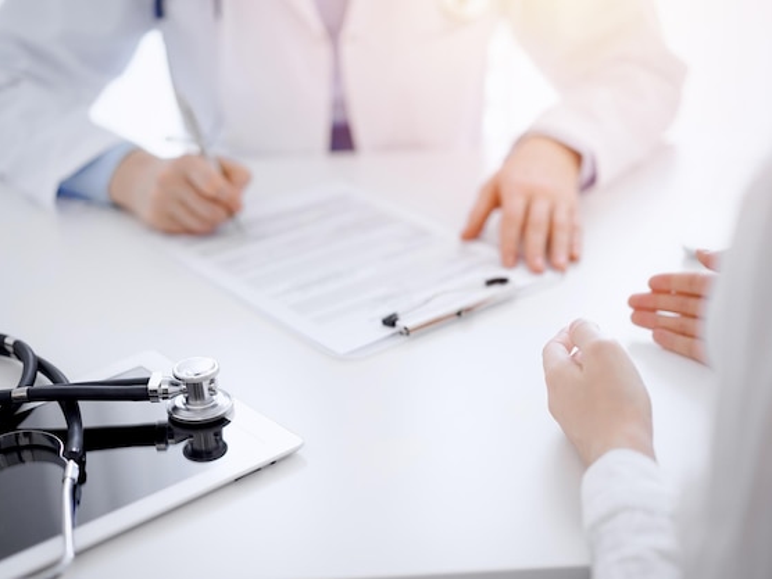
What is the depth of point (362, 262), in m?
0.98
